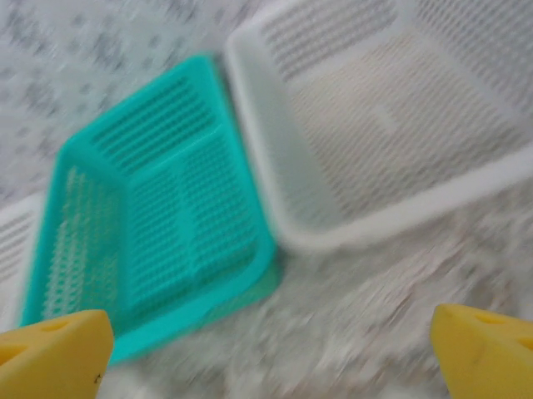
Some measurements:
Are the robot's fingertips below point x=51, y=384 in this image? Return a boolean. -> False.
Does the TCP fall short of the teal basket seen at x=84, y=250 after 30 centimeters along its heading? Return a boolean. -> false
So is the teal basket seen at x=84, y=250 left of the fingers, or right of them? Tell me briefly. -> Going by the photo, left.
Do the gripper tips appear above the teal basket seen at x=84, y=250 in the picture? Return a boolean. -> False.
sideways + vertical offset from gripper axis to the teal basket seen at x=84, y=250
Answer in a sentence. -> Move the gripper 22.2 centimeters left and 15.1 centimeters down.
